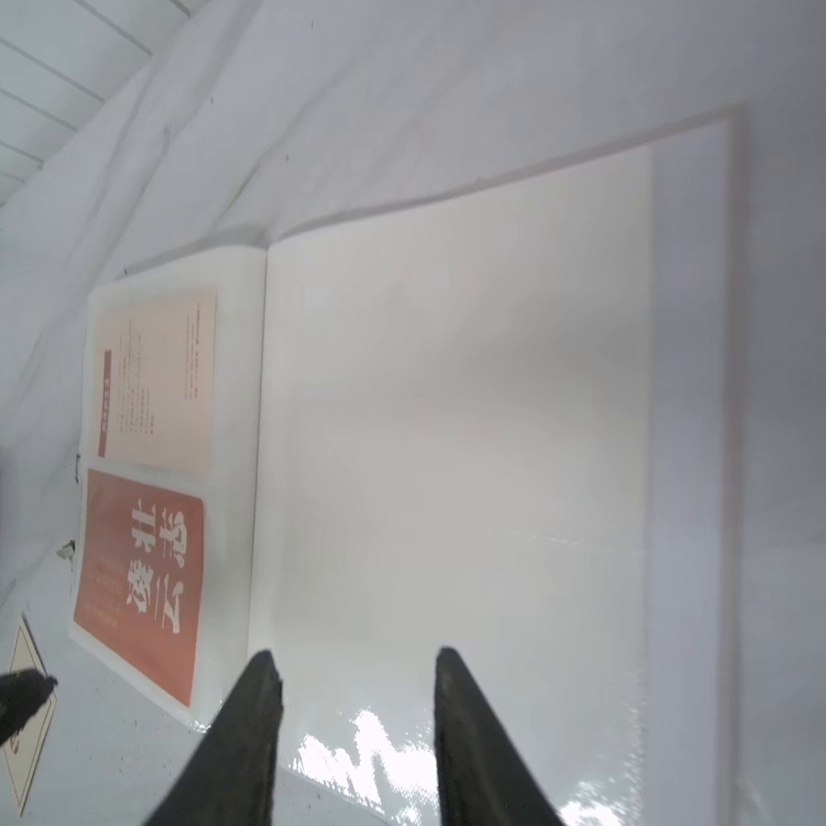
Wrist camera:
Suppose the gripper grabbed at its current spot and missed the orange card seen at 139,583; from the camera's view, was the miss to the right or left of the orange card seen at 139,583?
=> Right.
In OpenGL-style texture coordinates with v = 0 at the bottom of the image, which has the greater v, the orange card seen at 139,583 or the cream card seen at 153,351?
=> The cream card.
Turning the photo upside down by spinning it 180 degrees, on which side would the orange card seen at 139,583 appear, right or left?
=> Right.
